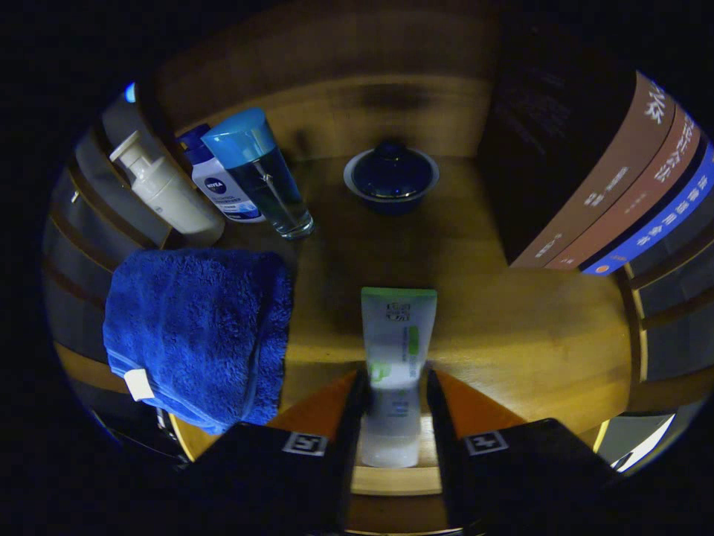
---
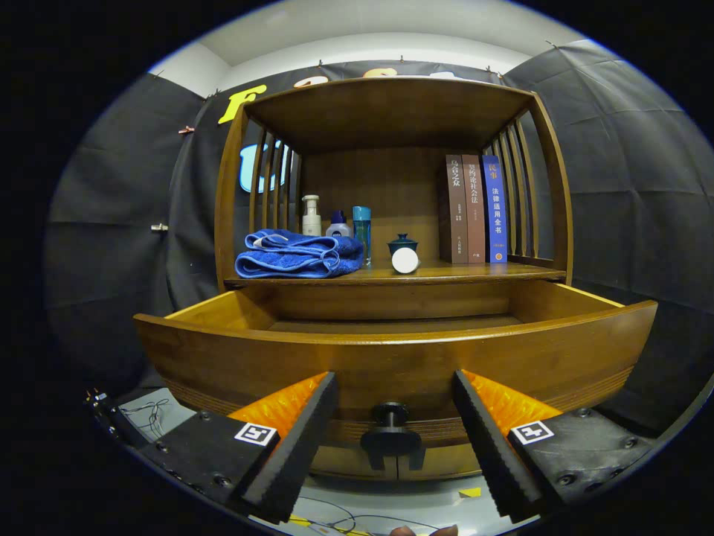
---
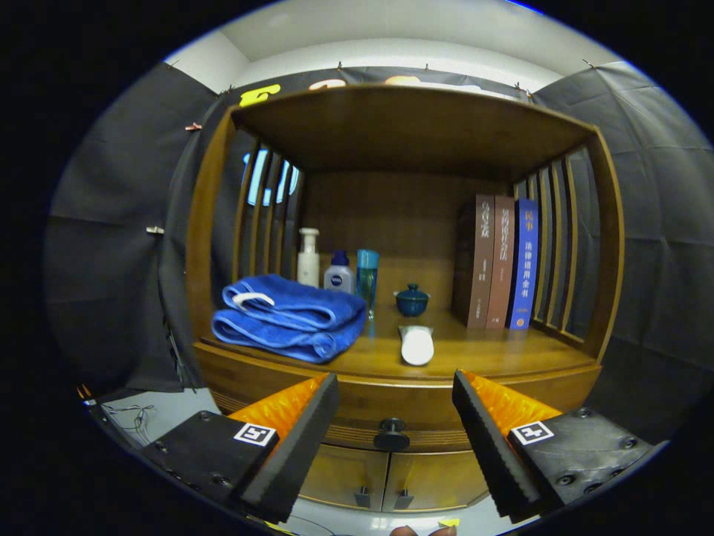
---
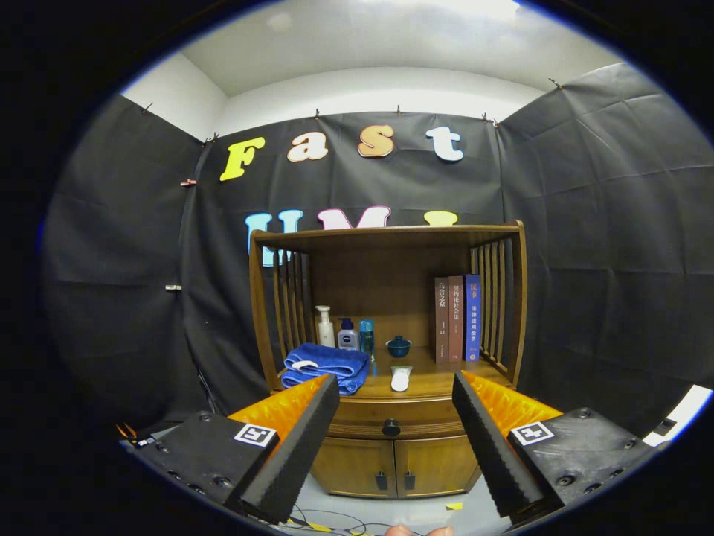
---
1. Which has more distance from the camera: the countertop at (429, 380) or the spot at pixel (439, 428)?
the countertop at (429, 380)
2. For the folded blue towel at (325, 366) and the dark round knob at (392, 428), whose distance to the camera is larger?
the folded blue towel
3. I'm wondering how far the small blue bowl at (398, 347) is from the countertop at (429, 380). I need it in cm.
17.2cm
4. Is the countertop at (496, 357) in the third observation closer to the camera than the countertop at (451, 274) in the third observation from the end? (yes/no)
yes
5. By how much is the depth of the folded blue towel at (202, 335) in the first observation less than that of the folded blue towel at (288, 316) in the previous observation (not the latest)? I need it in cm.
15.4cm
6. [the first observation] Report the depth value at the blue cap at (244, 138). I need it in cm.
10.9cm
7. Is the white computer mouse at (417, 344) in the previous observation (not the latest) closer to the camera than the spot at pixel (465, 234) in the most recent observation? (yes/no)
yes
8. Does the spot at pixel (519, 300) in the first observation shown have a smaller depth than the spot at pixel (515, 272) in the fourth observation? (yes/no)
yes
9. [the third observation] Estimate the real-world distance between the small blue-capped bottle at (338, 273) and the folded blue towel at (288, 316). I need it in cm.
20.5cm
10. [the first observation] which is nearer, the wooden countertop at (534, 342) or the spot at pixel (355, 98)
the wooden countertop at (534, 342)
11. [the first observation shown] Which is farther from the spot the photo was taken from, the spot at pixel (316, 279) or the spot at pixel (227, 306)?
the spot at pixel (316, 279)
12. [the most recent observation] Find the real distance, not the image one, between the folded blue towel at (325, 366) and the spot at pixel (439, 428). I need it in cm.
29.4cm
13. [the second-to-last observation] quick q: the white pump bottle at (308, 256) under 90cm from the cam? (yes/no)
yes
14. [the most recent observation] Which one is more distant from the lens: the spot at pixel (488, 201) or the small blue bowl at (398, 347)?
the spot at pixel (488, 201)
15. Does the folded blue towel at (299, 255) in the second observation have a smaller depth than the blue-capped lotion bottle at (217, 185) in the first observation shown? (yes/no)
no
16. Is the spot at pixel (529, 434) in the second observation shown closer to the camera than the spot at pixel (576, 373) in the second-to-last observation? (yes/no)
yes
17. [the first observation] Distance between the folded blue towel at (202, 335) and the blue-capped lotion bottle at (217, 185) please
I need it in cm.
14.1cm
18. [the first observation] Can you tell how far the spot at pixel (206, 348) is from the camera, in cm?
12.1cm
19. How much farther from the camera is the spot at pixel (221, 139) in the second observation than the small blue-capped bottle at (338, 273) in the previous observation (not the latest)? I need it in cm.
51.0cm
